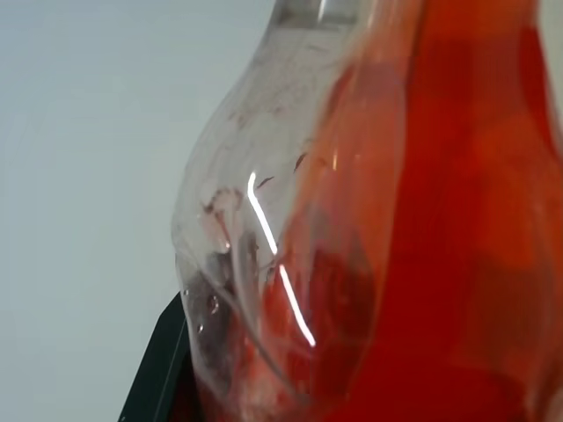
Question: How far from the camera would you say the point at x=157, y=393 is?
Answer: about 5.9 cm

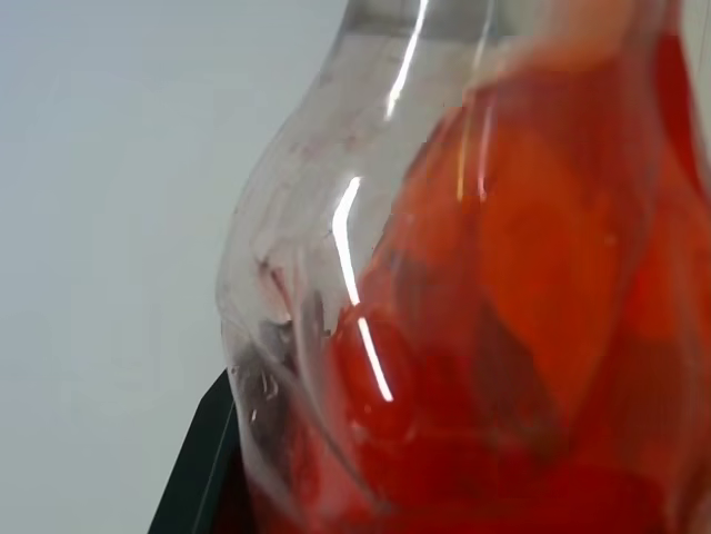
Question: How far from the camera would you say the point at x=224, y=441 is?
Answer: about 7.1 cm

